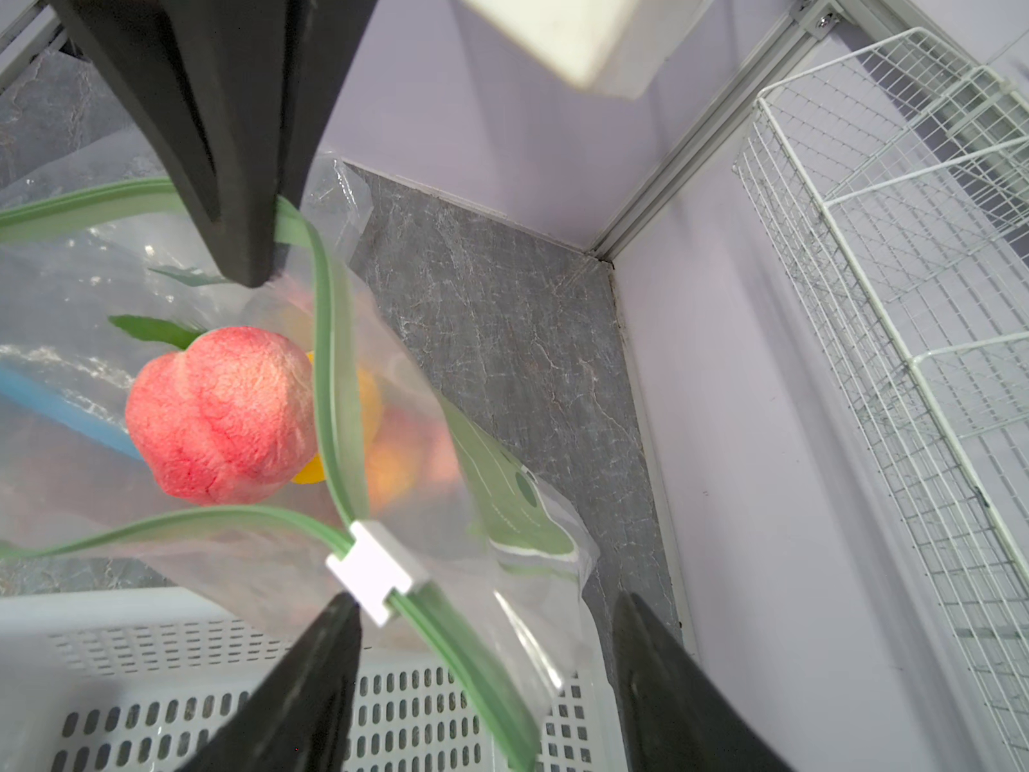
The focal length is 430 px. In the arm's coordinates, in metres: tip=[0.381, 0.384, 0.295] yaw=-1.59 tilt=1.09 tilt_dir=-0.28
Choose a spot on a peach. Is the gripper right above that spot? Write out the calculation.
Peach: at (218, 400)
Going straight down, the gripper lands at: (310, 654)
Gap right in the image: about -0.065 m
Gap up in the image: about 0.043 m
Image right, in the arm's axes = (cos(yaw), sin(yaw)) = (cos(-1.59), sin(-1.59)) = (-0.019, -1.000)
Image up, in the arm's axes = (-sin(yaw), cos(yaw)) = (1.000, -0.019)
Move = gap right * image right + gap up * image up = -0.065 * (-0.019, -1.000) + 0.043 * (1.000, -0.019) = (0.044, 0.064) m
Goal = tip + move = (0.381, 0.384) + (0.044, 0.064) = (0.425, 0.448) m
Distance to move = sqrt(0.044^2 + 0.064^2) = 0.078 m
Lined up (within 0.02 m)? 0.078 >= 0.02, so no
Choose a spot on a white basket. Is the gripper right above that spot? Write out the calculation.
White basket: at (73, 682)
Going straight down, the gripper lands at: (310, 654)
Gap right in the image: about -0.124 m
Gap up in the image: about -0.014 m
Image right, in the arm's axes = (cos(yaw), sin(yaw)) = (cos(-1.59), sin(-1.59)) = (-0.019, -1.000)
Image up, in the arm's axes = (-sin(yaw), cos(yaw)) = (1.000, -0.019)
Move = gap right * image right + gap up * image up = -0.124 * (-0.019, -1.000) + (-0.014) * (1.000, -0.019) = (-0.012, 0.124) m
Goal = tip + move = (0.381, 0.384) + (-0.012, 0.124) = (0.369, 0.508) m
Distance to move = sqrt((-0.012)^2 + 0.124^2) = 0.125 m
Lined up (within 0.02 m)? 0.125 >= 0.02, so no
